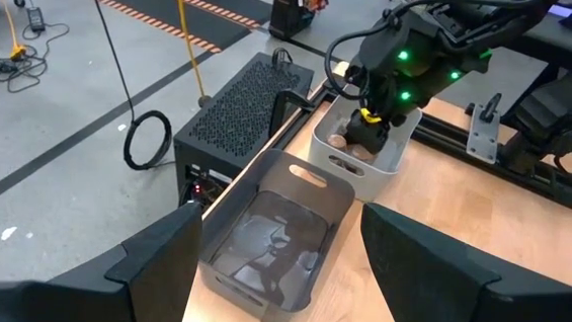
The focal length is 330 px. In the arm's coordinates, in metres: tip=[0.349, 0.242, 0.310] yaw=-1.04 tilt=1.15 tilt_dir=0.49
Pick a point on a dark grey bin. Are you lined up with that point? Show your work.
Dark grey bin: at (271, 226)
Where the gripper would land if lowered vertically: below the image
Gap right in the image ≈ 0.048 m
Gap up in the image ≈ 0.213 m
Image right, in the arm's axes = (cos(yaw), sin(yaw)) = (cos(-1.04), sin(-1.04)) = (0.506, -0.862)
Image up, in the arm's axes = (-sin(yaw), cos(yaw)) = (0.862, 0.506)
Move = gap right × image right + gap up × image up = 0.048 × (0.506, -0.862) + 0.213 × (0.862, 0.506) = (0.208, 0.066) m
New position = tip + move = (0.349, 0.242) + (0.208, 0.066) = (0.557, 0.308) m
Length of the move = √(0.208² + 0.066²) = 0.218 m
Lined up (within 0.02 m)? 0.218 ≥ 0.02, so no
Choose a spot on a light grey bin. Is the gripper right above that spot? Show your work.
Light grey bin: at (373, 173)
Where the gripper would land if lowered vertically: below the image
Gap right in the image ≈ 0.186 m
Gap up in the image ≈ 0.264 m
Image right, in the arm's axes = (cos(yaw), sin(yaw)) = (cos(-1.04), sin(-1.04)) = (0.506, -0.862)
Image up, in the arm's axes = (-sin(yaw), cos(yaw)) = (0.862, 0.506)
Move = gap right × image right + gap up × image up = 0.186 × (0.506, -0.862) + 0.264 × (0.862, 0.506) = (0.322, -0.027) m
New position = tip + move = (0.349, 0.242) + (0.322, -0.027) = (0.671, 0.215) m
Length of the move = √(0.322² + (-0.027)²) = 0.323 m
Lined up (within 0.02 m)? 0.323 ≥ 0.02, so no
